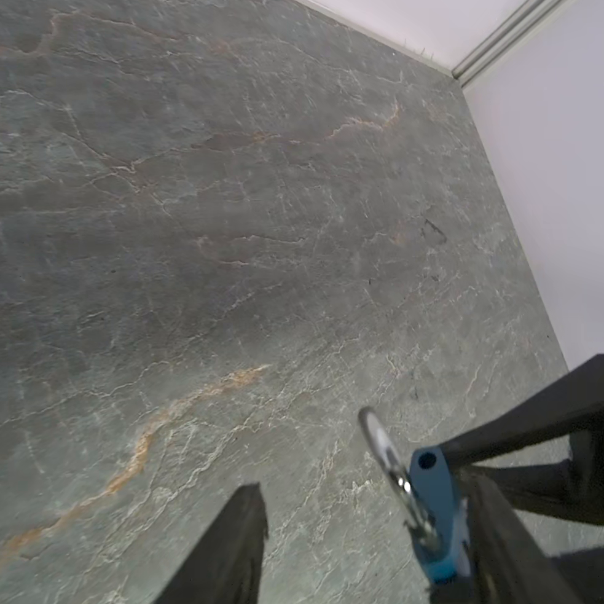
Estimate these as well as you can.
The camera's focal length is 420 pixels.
gripper advance to level with the padlock @ column 434, row 509 (millimetres): 25
sideways offset of the padlock @ column 434, row 509 from fingertips (millimetres): 25 to the right
